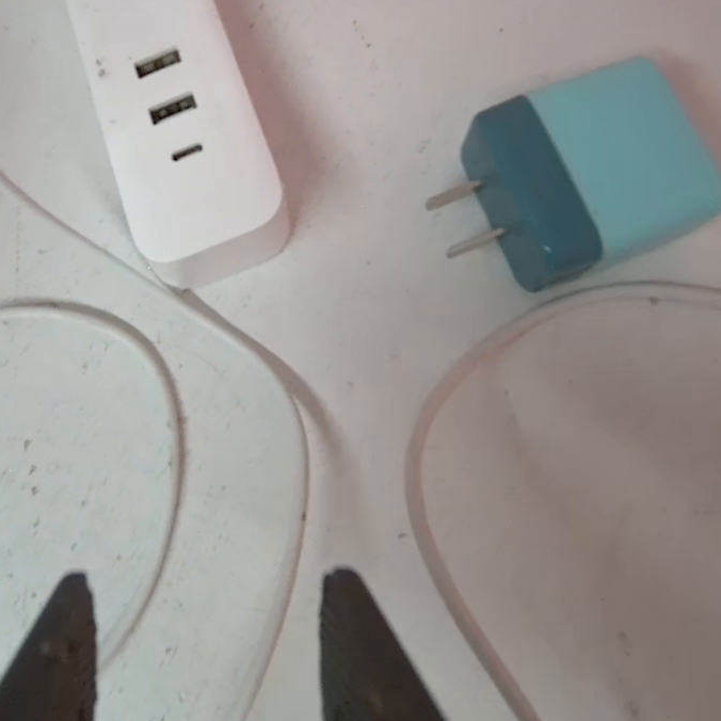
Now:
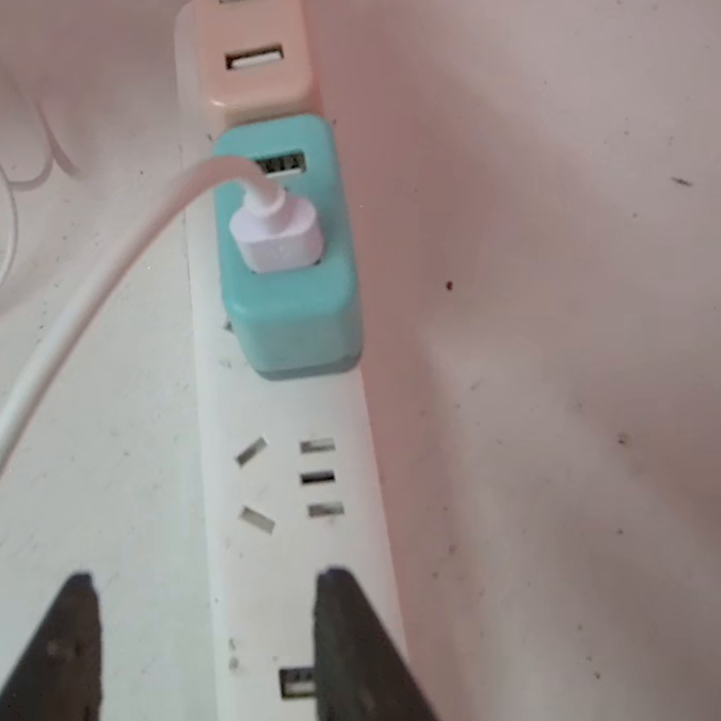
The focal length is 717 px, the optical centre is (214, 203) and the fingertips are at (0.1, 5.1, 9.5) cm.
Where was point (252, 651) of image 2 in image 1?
[115, 63]
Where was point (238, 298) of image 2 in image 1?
out of view
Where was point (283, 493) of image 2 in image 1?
out of view
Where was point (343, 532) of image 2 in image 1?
out of view
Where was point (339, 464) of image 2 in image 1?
out of view
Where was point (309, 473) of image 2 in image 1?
out of view
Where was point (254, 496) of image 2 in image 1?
out of view
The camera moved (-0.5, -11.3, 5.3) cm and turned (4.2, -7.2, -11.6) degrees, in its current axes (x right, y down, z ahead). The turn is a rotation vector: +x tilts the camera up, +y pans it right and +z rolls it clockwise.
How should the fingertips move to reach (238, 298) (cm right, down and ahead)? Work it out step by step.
Same point in image 1: out of view, so can't triangulate
Estimated depth ≈ 14.0 cm
Right of the camera ≈ 0.5 cm
Down from the camera ≈ 1.7 cm
From the fingertips = (right, down, depth) - fingertips = (0.5, 1.7, 14.0) - (0.1, 5.1, 9.5) = (0.4, -3.4, 4.5) cm
Would closing now pinch that exact spot? no
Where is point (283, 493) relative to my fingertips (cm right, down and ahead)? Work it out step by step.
Same point in image 1: out of view, so can't triangulate
Estimated depth ≈ 16.4 cm
Right of the camera ≈ 1.6 cm
Down from the camera ≈ 6.2 cm
From the fingertips = (right, down, depth) - fingertips = (1.6, 6.2, 16.4) - (0.1, 5.1, 9.5) = (1.5, 1.1, 6.9) cm
Would closing now pinch that exact spot? no
